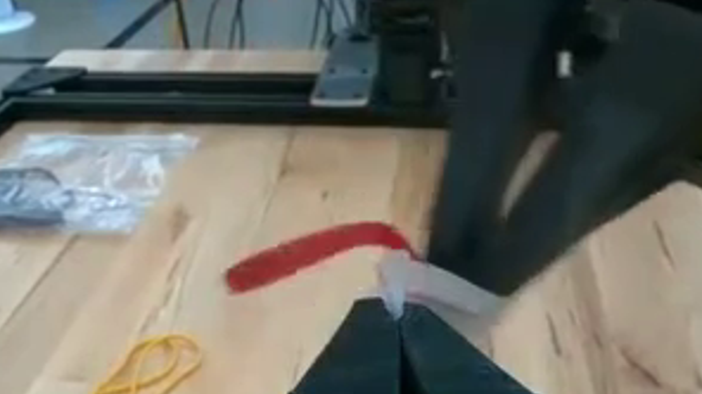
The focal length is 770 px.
[request] Depth of point x=458, y=136 from the viewer?
[reply] Roughly 6.3 in.
[request] Depth of point x=328, y=307 from the viewer?
[reply] Roughly 18.3 in.
[request] Depth of point x=513, y=217 from the viewer?
[reply] Roughly 6.1 in.
[request] Depth of point x=53, y=259 from the viewer?
[reply] Roughly 20.4 in.
[request] Depth of point x=160, y=354 from the viewer?
[reply] Roughly 17.0 in.
